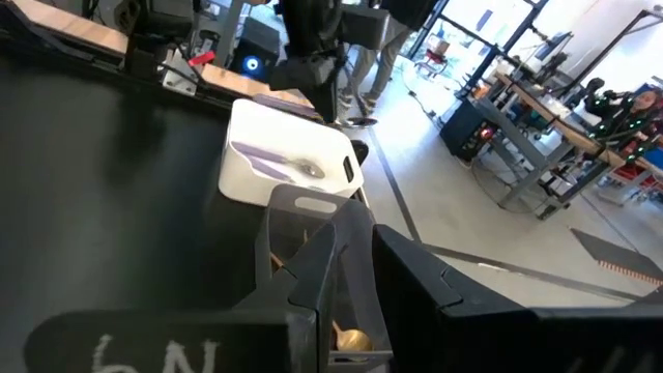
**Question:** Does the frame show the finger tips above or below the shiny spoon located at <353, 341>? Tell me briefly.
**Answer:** In the frame, the finger tips are above the shiny spoon located at <353, 341>.

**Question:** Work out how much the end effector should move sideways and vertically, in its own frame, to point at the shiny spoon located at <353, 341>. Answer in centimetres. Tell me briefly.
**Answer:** Move 1.5 centimetres right and 22.6 centimetres down.

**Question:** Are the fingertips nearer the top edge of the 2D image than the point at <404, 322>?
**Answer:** Yes.

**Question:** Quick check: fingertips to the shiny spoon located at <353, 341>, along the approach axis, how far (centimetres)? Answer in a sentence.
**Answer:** The shiny spoon located at <353, 341> lies ahead of the gripper tips, along the gripper axis, by 18.0 centimetres.

